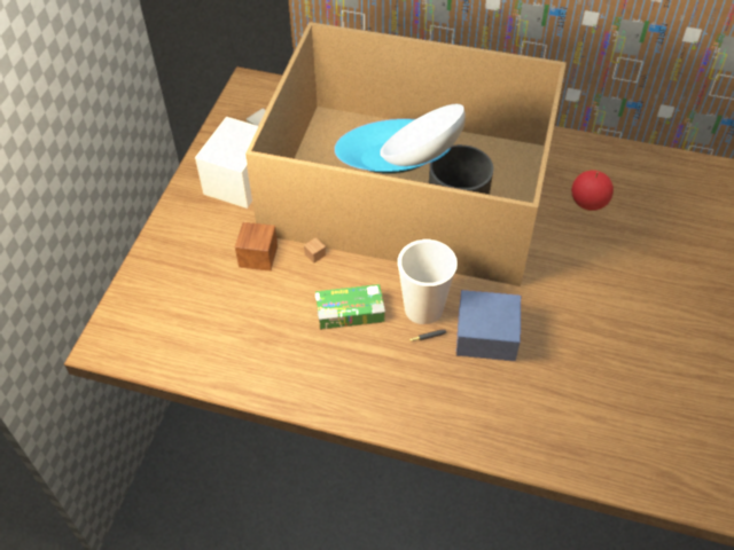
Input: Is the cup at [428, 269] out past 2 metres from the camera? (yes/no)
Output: no
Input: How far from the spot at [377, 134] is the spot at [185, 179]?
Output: 0.32 metres
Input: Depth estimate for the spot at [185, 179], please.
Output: 1.41 metres
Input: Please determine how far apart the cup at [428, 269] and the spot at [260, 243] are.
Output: 0.24 metres
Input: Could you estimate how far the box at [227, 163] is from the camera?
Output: 1.32 metres
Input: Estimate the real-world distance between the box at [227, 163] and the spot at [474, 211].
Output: 0.39 metres
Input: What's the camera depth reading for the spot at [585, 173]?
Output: 1.34 metres
